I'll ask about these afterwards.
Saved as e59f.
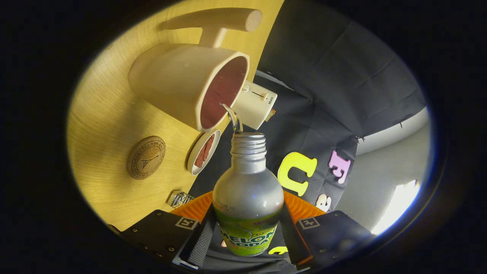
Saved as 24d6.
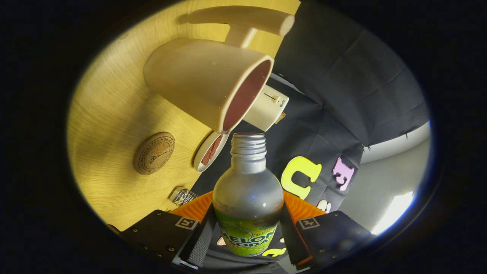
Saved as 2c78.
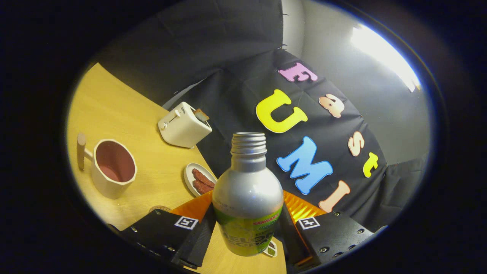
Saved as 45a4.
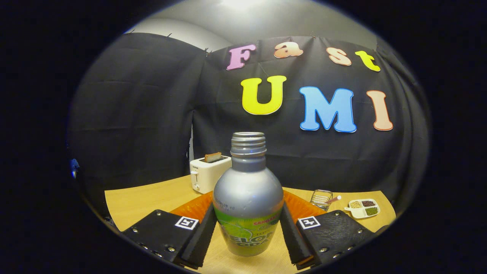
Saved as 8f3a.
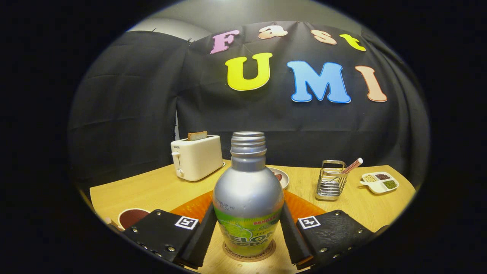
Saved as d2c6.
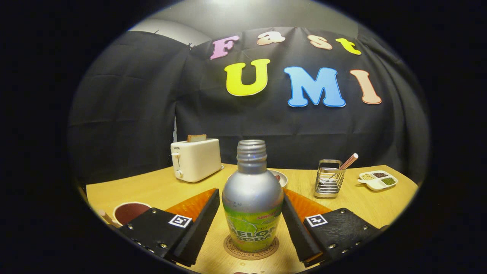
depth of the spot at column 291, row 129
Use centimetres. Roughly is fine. 62 cm
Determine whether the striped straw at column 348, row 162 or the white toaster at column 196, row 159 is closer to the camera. The striped straw
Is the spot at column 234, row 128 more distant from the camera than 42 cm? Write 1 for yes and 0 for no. 1
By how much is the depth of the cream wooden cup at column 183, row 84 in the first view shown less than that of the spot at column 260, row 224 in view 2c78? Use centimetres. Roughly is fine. 2 cm
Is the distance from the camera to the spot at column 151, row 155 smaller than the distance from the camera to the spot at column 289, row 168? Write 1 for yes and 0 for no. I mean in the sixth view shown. 0
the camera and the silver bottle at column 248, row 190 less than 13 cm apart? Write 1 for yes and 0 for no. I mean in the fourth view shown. 1
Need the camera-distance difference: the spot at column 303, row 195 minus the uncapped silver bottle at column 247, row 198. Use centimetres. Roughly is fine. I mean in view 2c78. 57 cm
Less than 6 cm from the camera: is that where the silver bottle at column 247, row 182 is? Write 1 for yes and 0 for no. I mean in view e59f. 0
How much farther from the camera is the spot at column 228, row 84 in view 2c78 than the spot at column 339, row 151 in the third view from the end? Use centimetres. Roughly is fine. 36 cm
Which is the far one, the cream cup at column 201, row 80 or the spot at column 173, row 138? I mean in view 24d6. The spot at column 173, row 138
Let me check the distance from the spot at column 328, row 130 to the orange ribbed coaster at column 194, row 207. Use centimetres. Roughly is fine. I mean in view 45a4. 70 cm
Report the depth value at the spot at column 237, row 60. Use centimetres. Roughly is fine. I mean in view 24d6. 6 cm
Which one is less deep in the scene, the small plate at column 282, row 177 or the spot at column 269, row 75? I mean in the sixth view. The small plate at column 282, row 177
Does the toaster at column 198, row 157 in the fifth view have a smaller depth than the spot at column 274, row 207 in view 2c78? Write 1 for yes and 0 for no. 0
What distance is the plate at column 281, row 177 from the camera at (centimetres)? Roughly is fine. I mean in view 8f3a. 36 cm
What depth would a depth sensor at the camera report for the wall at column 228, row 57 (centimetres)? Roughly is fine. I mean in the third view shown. 85 cm
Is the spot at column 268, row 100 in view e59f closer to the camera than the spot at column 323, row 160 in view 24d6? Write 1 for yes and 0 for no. 1
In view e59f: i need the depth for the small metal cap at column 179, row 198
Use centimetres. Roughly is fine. 32 cm
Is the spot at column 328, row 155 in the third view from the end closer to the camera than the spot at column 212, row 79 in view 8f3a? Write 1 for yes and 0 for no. 1
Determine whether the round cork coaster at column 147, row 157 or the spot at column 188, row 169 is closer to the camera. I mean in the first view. The round cork coaster at column 147, row 157
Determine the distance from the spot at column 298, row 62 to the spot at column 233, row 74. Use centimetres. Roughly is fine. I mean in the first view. 86 cm
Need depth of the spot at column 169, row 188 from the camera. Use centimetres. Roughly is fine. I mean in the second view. 30 cm
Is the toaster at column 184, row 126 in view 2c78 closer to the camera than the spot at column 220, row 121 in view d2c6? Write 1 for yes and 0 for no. 1
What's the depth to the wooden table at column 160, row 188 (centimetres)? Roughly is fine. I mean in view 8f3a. 34 cm
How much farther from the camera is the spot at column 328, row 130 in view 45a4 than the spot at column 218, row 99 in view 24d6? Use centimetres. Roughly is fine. 50 cm
